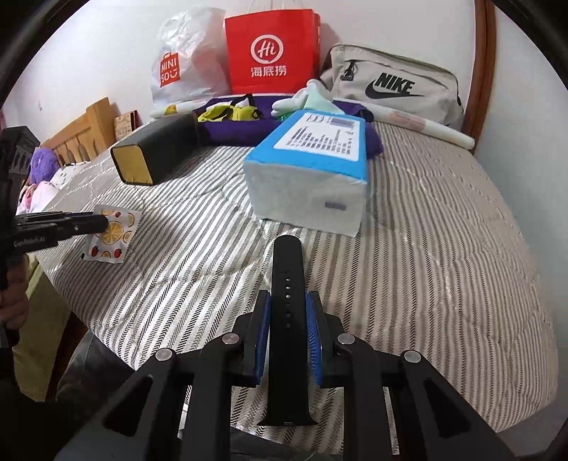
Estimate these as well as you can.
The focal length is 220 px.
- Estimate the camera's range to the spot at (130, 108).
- 0.65 m
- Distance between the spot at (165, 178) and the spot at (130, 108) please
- 0.85 m
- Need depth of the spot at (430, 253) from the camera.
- 0.16 m
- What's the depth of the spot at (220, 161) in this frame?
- 0.27 m
